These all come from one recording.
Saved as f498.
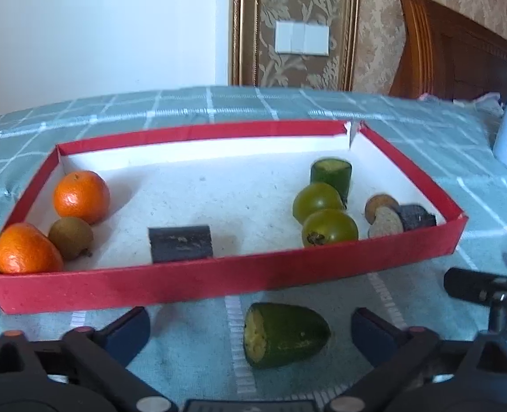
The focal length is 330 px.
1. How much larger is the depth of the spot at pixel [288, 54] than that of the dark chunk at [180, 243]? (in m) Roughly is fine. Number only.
0.67
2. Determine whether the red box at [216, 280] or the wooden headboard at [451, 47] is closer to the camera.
red box
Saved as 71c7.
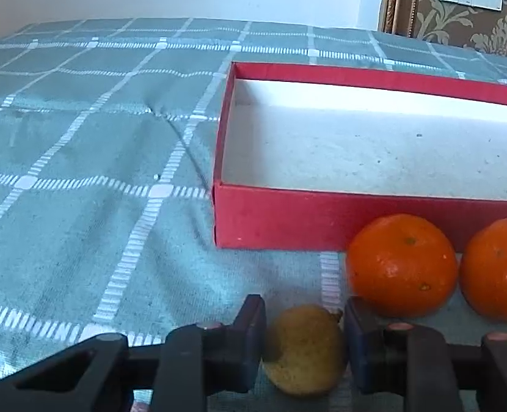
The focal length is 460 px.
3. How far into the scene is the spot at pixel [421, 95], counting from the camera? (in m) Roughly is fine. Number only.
0.35
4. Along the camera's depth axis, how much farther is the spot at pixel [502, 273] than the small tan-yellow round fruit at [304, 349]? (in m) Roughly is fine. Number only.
0.03
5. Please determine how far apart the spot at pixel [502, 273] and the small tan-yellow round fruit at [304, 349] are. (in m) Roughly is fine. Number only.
0.09
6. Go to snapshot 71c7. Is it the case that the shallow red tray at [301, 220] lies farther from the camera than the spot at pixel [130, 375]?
yes
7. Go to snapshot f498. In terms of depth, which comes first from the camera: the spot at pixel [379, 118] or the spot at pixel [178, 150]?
spot at pixel [178, 150]
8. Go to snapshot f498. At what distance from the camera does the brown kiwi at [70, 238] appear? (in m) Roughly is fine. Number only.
0.18
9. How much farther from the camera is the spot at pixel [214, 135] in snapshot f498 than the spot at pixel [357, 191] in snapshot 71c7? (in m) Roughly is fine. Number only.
0.07
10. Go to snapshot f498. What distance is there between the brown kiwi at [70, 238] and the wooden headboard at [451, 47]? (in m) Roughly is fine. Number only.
1.36
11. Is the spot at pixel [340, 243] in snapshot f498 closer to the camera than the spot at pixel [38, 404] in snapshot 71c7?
no
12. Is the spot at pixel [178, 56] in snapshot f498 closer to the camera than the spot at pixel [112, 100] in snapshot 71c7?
no
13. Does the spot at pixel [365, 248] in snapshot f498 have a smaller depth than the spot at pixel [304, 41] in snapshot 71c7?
yes
